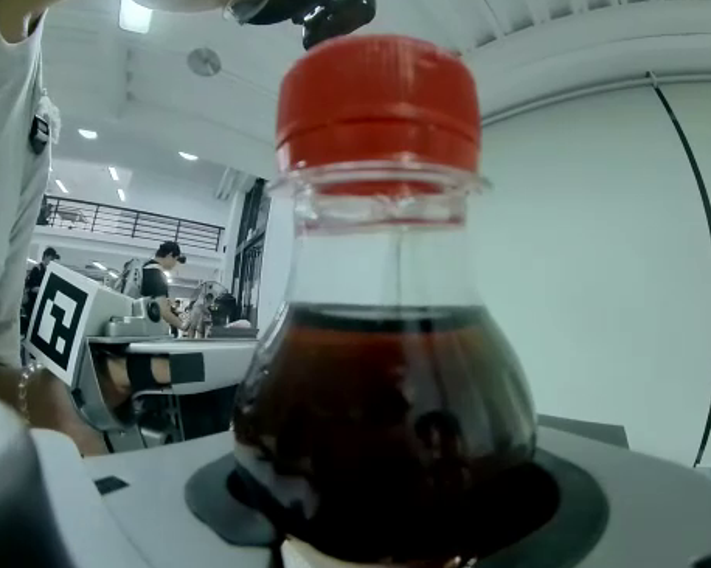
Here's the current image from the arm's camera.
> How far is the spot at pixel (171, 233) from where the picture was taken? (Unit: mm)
5952
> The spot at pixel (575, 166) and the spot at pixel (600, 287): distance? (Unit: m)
0.606
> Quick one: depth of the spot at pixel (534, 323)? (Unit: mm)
925
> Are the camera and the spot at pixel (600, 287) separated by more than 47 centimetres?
Yes.
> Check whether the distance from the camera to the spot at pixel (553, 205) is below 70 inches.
Yes.
